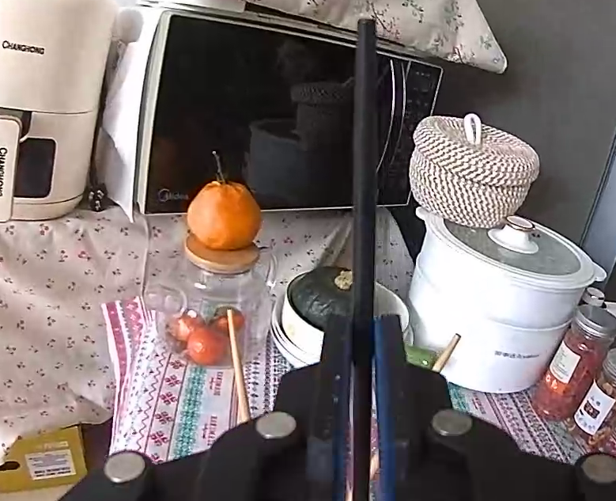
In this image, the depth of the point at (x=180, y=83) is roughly 51.2 cm.
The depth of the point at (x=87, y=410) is 64.8 cm.
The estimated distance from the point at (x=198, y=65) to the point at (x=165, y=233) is 23.1 cm.
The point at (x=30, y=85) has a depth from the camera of 46.7 cm.
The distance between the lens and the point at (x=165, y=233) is 63.7 cm.
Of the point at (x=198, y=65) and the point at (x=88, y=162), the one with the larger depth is the point at (x=88, y=162).
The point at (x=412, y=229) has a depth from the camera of 89.0 cm.
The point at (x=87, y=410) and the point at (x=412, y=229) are 64.3 cm apart.
